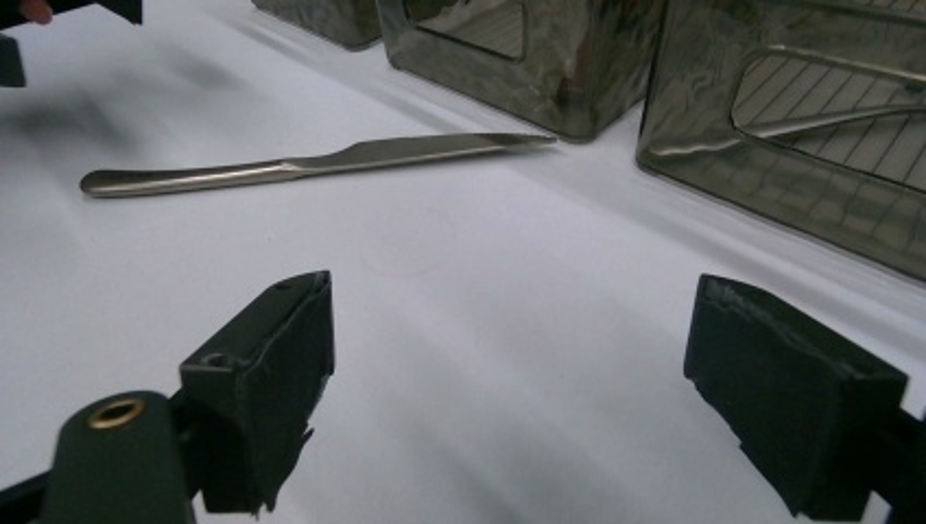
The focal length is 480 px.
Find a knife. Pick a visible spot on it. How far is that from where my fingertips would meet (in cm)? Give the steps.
Where the fingertips would meet: at (500, 289), depth ≈ 11.2 cm
Knife: at (394, 151), depth ≈ 22.4 cm
Forward = object depth - fingertip depth = 22.4 - 11.2 = 11.2 cm
Right of the fingertips ≈ -4.1 cm
Down from the fingertips ≈ -5.9 cm
Distance = sqrt(forward^2 + right^2 + down^2) = sqrt(11.2^2 + (-4.1)^2 + (-5.9)^2) = 13.3 cm
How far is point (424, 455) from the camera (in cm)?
13.3
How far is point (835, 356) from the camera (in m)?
0.065
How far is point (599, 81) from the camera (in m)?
0.204
